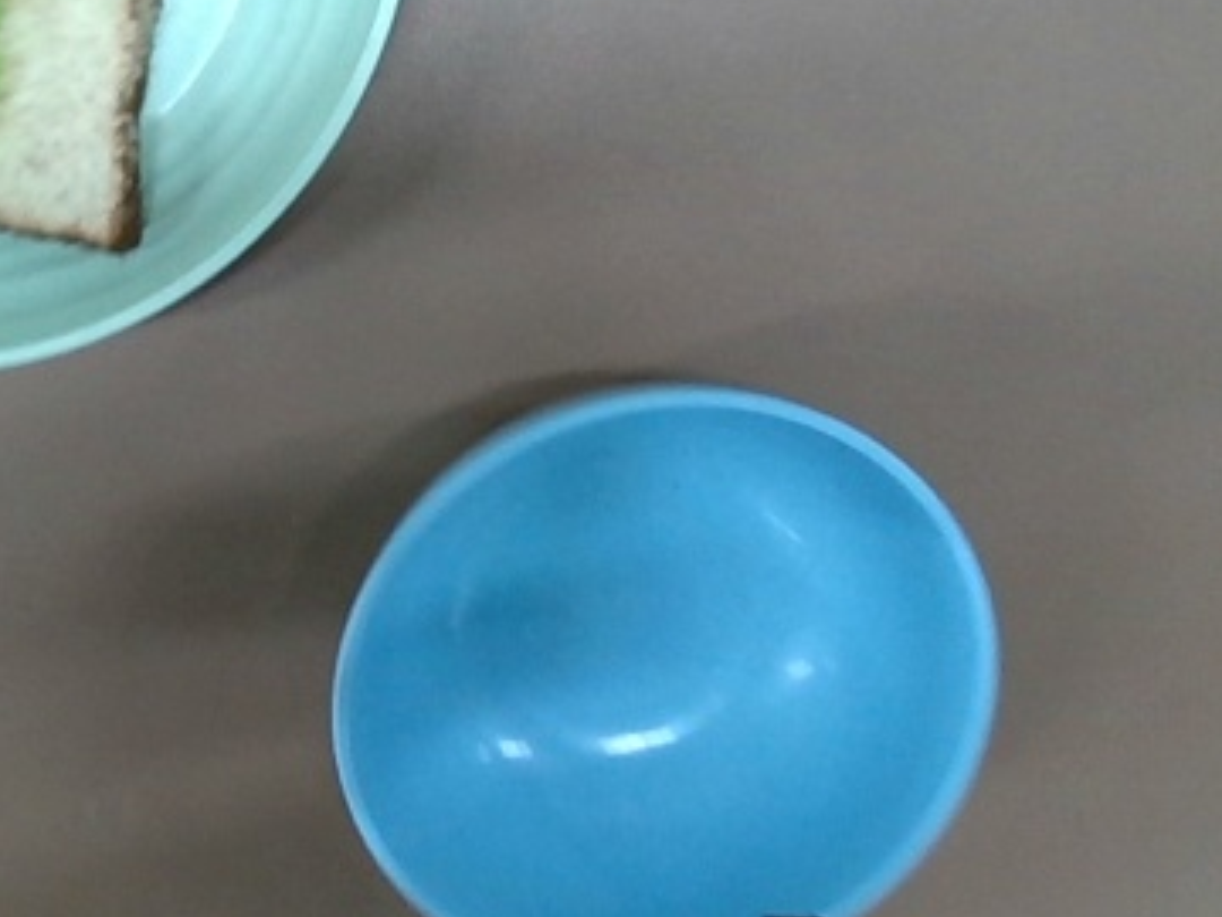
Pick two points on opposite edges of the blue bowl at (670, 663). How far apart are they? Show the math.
Real size ~ 13.4 cm
Edge pixels: (337, 687), (996, 687)
Size in pixels = 996 - 337 = 659 px
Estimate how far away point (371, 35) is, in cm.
24.5
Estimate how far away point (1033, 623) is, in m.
0.324
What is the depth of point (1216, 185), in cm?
29.3
